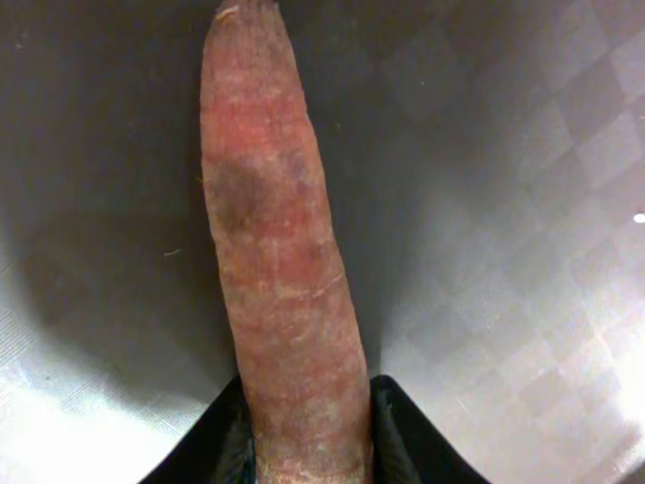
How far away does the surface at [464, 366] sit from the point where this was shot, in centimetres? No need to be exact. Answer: It's 11 cm away.
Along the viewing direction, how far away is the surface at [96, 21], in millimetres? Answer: The depth is 63 mm.
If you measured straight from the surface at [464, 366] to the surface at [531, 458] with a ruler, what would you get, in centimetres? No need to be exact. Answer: Best guess: 5 cm.
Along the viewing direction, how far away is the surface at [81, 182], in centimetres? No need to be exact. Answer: Estimated at 7 cm.
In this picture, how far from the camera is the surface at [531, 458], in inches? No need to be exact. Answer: Approximately 5 in.
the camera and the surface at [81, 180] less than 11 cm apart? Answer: yes
